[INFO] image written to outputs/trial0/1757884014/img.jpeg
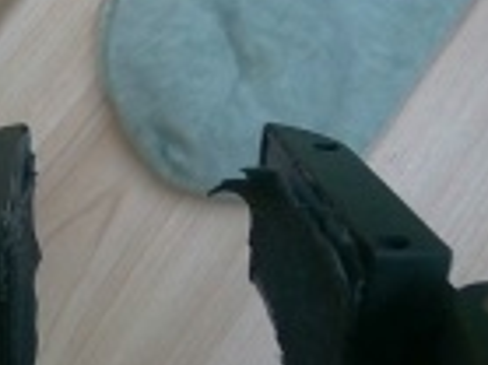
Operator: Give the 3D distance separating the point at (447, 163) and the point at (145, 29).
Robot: 9 cm
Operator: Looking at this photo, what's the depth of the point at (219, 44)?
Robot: 18 cm
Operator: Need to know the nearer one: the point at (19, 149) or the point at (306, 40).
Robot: the point at (19, 149)
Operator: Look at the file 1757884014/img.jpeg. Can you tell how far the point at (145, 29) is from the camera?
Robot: 19 cm
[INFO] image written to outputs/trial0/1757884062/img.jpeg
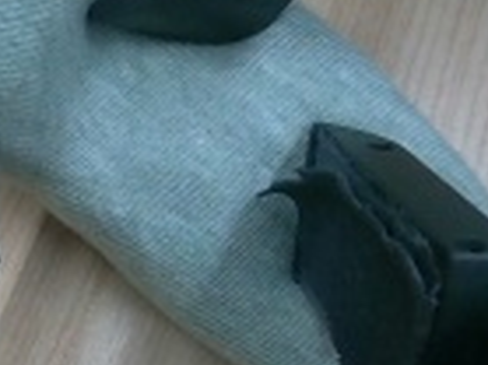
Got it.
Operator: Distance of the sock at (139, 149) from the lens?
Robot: 11 cm
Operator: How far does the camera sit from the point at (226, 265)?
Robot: 10 cm
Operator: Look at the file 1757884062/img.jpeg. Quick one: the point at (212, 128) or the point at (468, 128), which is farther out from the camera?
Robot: the point at (468, 128)
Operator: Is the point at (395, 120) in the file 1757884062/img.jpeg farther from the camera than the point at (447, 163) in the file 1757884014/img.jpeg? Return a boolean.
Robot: false
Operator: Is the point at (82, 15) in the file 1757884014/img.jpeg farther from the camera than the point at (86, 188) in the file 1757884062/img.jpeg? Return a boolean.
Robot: true
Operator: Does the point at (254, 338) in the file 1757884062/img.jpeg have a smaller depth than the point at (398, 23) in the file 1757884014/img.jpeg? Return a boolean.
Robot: true
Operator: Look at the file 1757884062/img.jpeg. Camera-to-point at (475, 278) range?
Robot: 8 cm
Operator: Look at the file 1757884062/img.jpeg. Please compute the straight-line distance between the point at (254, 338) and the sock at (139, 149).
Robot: 3 cm
